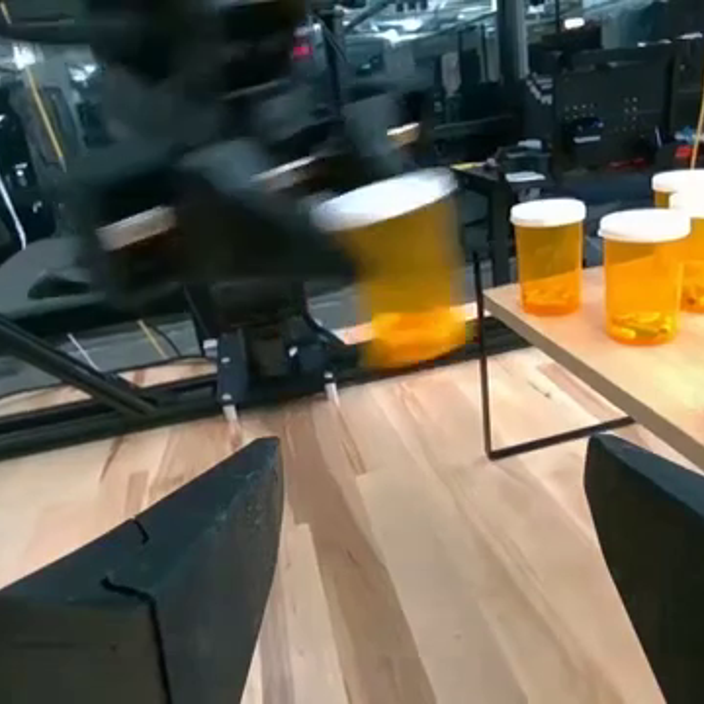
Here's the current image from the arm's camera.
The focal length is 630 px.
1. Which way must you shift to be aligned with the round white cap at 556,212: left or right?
Right, I think.
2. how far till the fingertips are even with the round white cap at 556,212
Estimated 30.3 centimeters.
